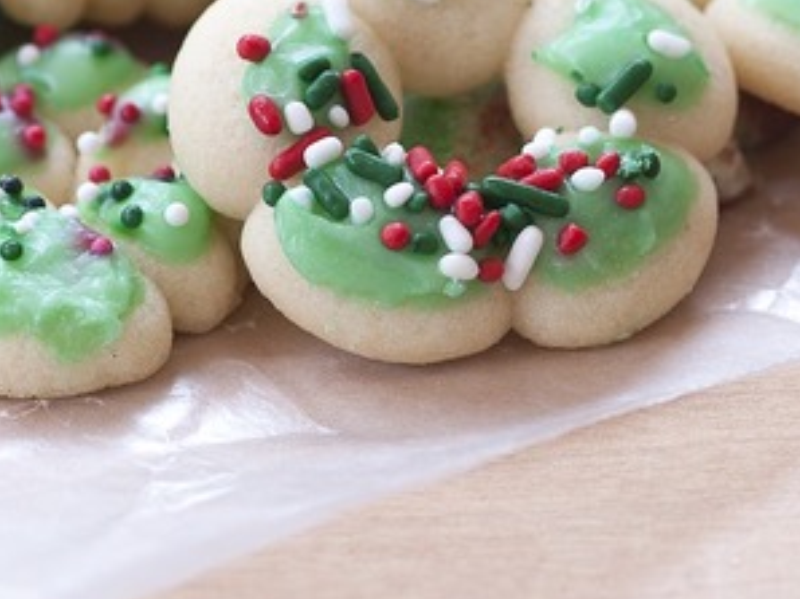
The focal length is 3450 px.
How far into the scene is the spot at [661, 533], counting from the camera?
A: 237 mm
B: 435 mm
A
Please report the distance between the lens and the cookie at [438, 208].
A: 126 mm
B: 248 mm
B
Range to the spot at [441, 44]?
A: 259 mm
B: 366 mm
A
What's the depth of the spot at [629, 546] in this frame?
A: 1072 mm
B: 503 mm
C: 236 mm
C
I'd like the distance from the camera to the spot at [326, 578].
A: 452 mm
B: 234 mm
B
